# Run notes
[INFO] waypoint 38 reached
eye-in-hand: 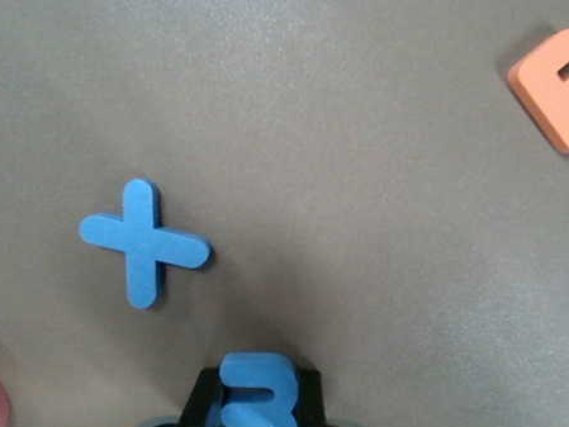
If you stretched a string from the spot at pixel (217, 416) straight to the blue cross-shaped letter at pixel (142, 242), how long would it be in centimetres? about 5.7 centimeters
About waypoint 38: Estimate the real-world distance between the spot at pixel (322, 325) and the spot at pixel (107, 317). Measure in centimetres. about 6.8 centimeters
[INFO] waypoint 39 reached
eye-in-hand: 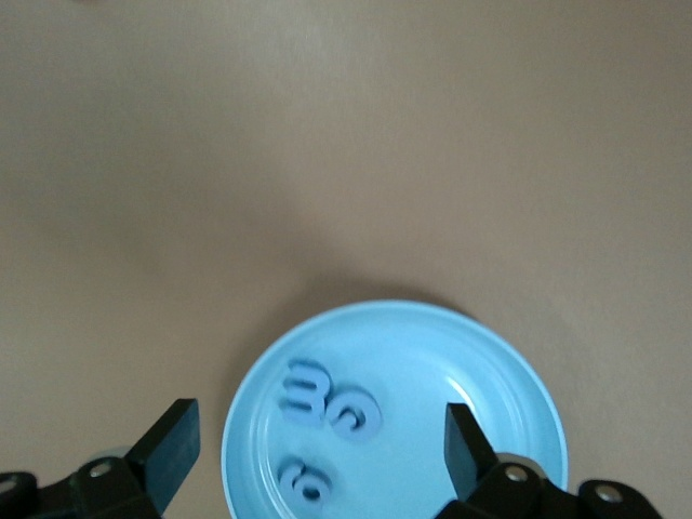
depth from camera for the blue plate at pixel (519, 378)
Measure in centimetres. about 23.4 centimeters
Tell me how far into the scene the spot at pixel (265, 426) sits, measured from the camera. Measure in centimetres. about 25.6 centimeters
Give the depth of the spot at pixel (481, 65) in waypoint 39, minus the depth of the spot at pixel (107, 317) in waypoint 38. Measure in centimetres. 8.4 centimeters
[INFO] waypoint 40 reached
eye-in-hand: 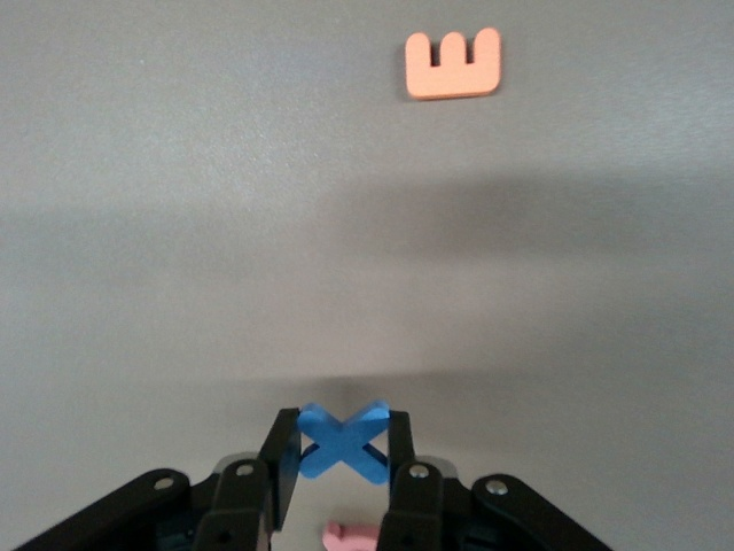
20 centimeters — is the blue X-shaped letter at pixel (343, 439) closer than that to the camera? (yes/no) yes
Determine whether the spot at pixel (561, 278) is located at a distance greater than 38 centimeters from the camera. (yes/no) no
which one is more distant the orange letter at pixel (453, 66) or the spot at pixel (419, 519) the orange letter at pixel (453, 66)
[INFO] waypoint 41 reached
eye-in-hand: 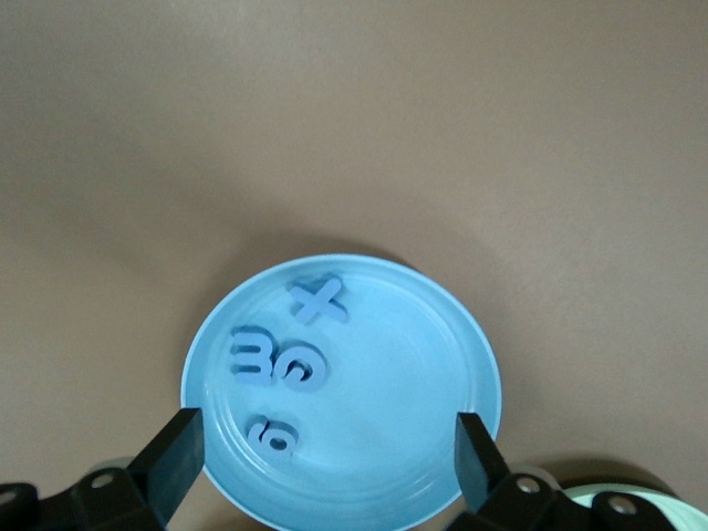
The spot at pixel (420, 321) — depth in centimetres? about 27.0 centimeters
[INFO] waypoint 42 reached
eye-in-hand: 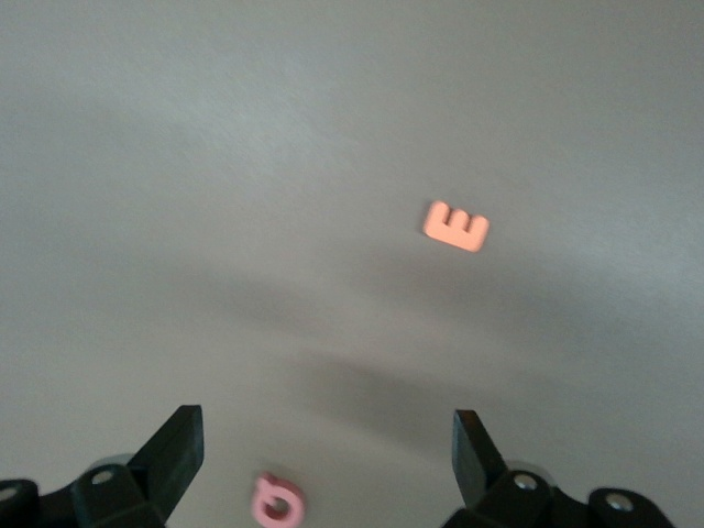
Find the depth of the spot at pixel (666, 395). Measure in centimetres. about 25.3 centimeters
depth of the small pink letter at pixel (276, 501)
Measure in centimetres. about 28.2 centimeters
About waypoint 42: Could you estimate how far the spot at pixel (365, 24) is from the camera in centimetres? about 23.3 centimeters
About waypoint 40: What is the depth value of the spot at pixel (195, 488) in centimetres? about 11.6 centimeters
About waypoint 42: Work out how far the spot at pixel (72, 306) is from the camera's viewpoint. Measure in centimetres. about 27.1 centimeters
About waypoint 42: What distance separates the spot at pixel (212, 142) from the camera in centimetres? about 24.9 centimeters
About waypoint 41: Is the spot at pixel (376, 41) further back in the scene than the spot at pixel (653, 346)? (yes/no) no
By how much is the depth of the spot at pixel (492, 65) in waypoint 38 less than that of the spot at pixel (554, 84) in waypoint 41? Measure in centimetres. 10.0 centimeters
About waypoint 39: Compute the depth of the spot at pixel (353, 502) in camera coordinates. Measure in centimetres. about 26.3 centimeters
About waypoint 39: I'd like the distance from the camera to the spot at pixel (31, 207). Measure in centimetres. about 26.1 centimeters
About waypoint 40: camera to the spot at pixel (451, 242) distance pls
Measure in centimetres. about 17.2 centimeters
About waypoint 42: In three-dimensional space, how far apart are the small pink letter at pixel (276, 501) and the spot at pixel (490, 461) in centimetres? about 21.4 centimeters
